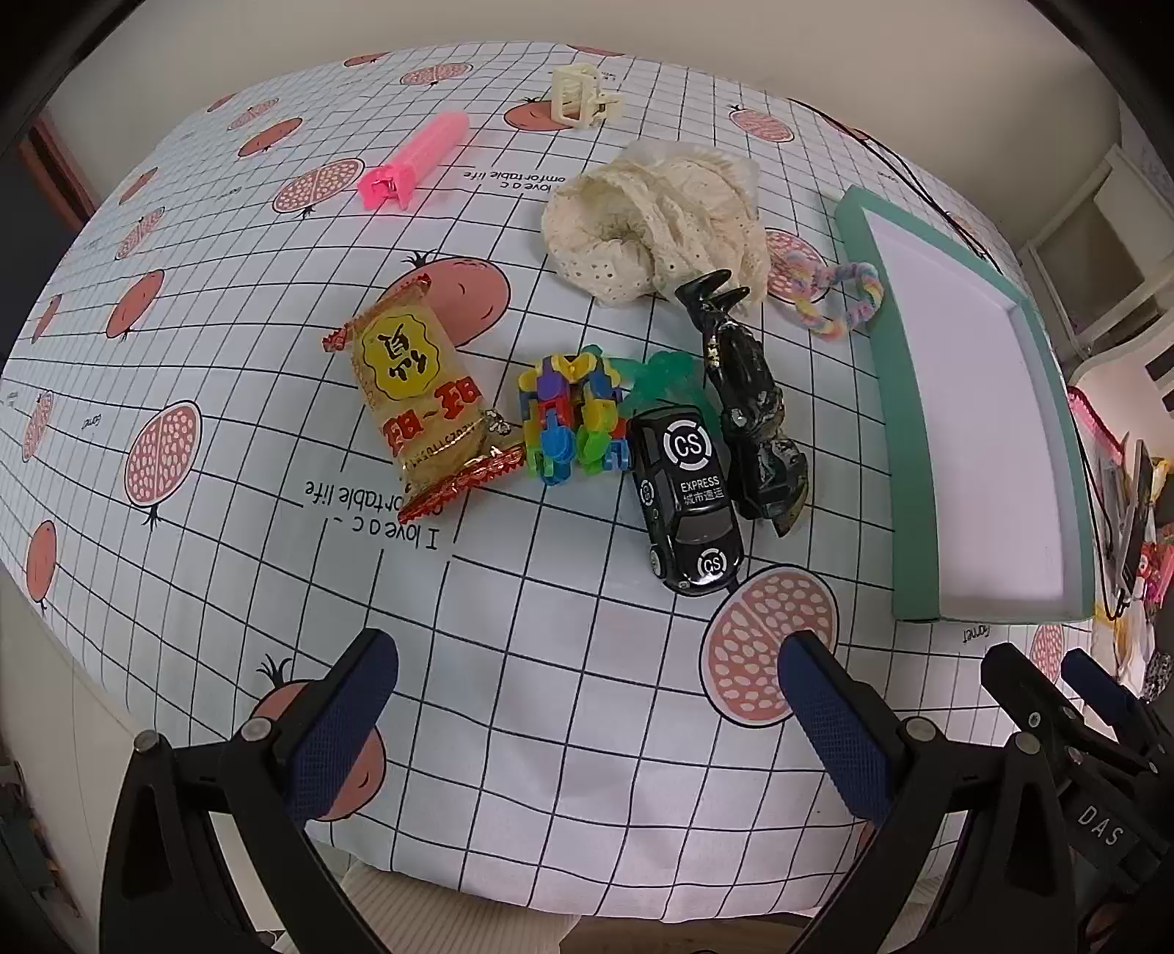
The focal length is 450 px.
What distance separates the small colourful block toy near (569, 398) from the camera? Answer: 14.9 centimetres
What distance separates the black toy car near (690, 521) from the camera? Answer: 15.2 centimetres
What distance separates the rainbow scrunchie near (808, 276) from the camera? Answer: 21.0 centimetres
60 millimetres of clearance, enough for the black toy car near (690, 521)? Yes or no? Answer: Yes
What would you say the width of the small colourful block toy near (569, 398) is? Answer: 3.5 centimetres
